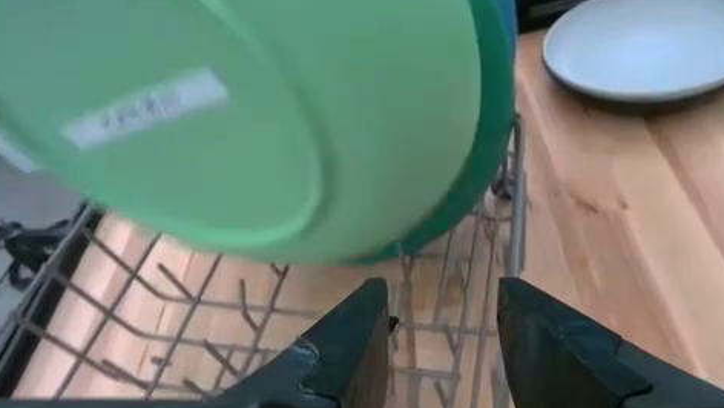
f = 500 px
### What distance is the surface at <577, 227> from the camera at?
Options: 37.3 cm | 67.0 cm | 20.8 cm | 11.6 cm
37.3 cm

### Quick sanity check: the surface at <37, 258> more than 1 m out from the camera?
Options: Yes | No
No

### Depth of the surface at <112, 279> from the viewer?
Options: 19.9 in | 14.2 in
19.9 in

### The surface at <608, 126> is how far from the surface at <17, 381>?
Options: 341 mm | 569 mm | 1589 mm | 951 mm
569 mm

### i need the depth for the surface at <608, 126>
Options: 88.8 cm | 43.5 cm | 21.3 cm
43.5 cm

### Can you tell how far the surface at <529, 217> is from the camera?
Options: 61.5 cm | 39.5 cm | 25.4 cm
39.5 cm

